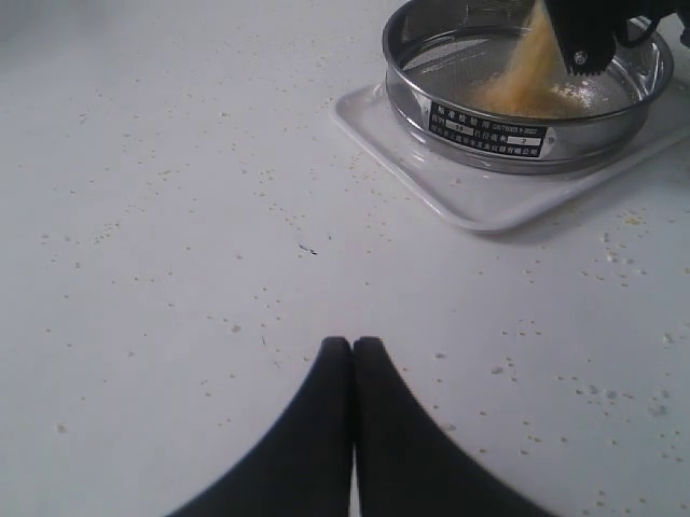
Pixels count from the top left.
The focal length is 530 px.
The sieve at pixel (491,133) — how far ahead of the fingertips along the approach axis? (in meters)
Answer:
About 0.24 m, forward only.
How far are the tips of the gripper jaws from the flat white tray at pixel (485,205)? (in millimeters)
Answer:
I'd put it at 243 mm.
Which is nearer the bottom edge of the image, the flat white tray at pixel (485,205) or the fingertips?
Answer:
The fingertips are nearer the bottom of the image than the flat white tray at pixel (485,205).
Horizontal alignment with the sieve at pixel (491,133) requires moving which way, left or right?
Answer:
Right, judging by the image.
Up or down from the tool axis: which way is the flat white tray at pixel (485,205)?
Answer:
Move the gripper down.
